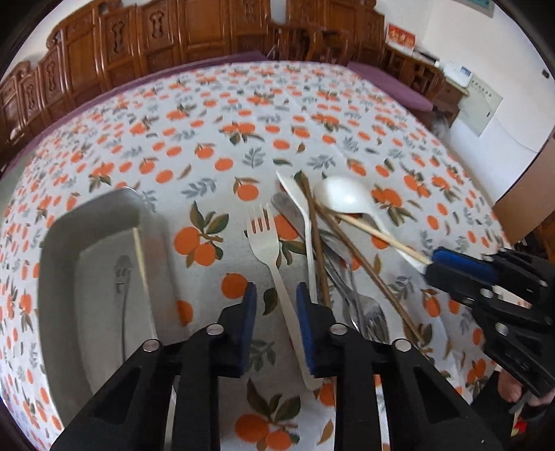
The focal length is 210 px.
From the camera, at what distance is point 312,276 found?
0.544ft

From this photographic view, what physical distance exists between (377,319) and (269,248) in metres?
0.110

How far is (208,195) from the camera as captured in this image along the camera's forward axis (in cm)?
20.2

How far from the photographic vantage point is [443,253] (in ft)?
0.396

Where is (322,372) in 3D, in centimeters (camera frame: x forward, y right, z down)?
(6.5, 1.6, 4.9)

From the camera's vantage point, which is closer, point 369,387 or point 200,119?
point 369,387

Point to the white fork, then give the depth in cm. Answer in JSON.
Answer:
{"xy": [267, 243], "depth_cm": 18.0}

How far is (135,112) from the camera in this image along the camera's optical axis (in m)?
0.292

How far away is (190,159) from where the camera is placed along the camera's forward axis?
0.745 ft

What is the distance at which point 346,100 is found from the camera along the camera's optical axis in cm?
34.8

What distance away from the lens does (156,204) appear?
0.193 metres

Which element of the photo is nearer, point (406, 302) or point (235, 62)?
point (406, 302)

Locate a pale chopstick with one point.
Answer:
[141,257]

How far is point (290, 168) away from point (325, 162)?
46 millimetres

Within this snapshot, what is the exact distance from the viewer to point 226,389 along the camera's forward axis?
122 mm

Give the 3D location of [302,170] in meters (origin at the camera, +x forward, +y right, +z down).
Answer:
(0.229, 0.028, -0.073)

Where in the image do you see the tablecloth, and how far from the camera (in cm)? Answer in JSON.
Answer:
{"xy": [208, 139], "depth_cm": 24.7}

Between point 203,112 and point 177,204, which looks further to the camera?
point 203,112

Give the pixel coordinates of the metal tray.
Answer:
[52, 278]

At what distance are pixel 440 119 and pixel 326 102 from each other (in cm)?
150.4

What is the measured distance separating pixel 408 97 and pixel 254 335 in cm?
112.7
